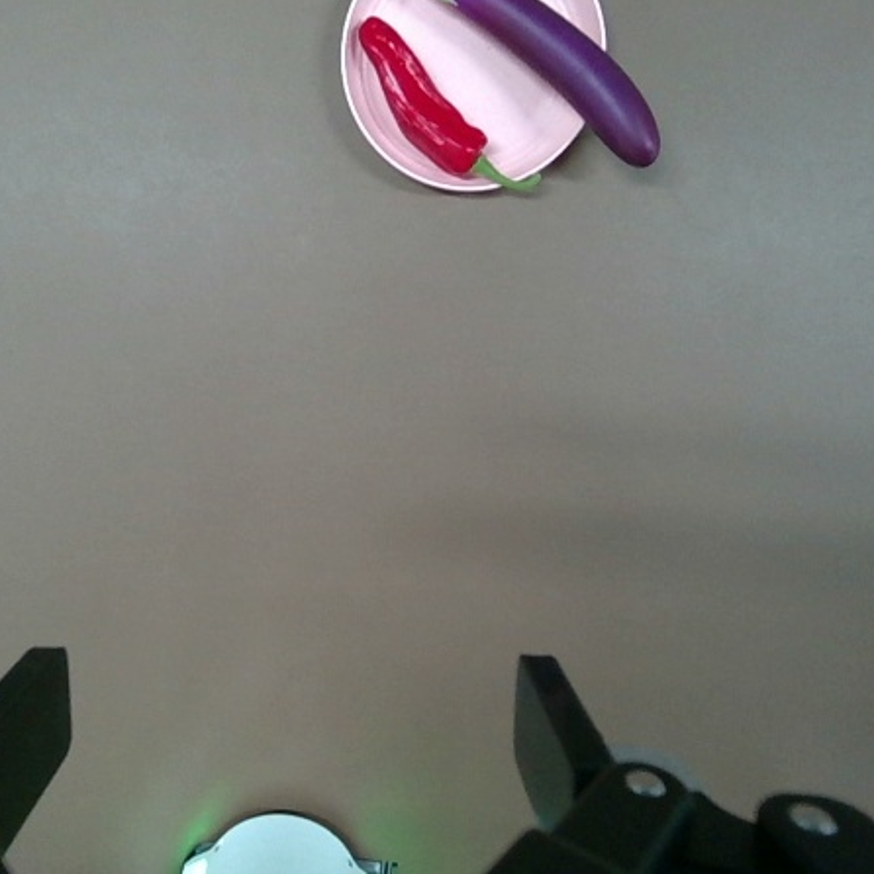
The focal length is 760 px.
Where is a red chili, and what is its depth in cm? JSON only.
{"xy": [424, 100], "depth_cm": 57.5}
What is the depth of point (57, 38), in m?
0.60
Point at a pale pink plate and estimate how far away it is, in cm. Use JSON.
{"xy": [492, 81], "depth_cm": 59.5}
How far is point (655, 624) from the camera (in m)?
0.67
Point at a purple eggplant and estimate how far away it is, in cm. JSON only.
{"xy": [551, 42], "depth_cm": 55.2}
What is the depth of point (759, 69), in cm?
58.9
